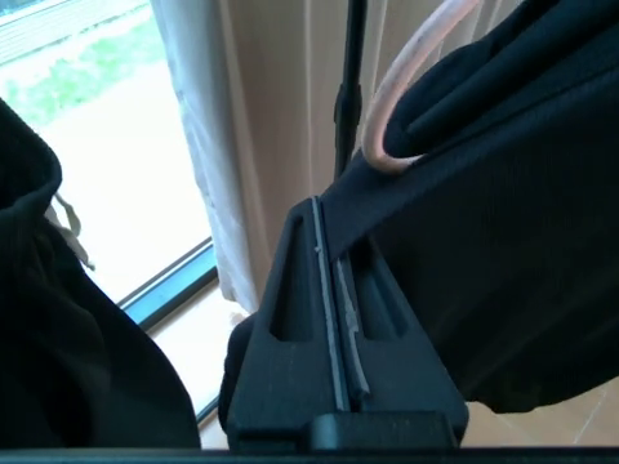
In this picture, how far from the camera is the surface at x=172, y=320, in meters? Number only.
1.279

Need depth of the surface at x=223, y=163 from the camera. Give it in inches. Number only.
27.4

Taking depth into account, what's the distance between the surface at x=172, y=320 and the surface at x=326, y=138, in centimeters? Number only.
78.8

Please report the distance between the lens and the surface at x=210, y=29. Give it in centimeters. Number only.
49.9

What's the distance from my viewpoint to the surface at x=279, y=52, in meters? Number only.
0.627

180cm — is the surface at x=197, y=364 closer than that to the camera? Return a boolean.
True

